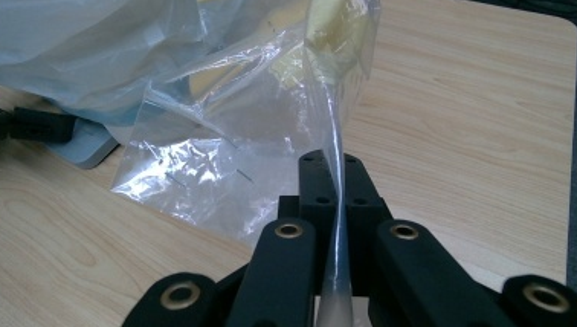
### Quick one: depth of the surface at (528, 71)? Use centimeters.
32.1 cm

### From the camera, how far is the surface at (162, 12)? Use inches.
8.0 in

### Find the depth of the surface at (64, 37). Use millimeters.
192 mm

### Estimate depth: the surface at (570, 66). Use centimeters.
32.2 cm

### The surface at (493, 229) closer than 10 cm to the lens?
No

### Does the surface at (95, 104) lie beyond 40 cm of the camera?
No

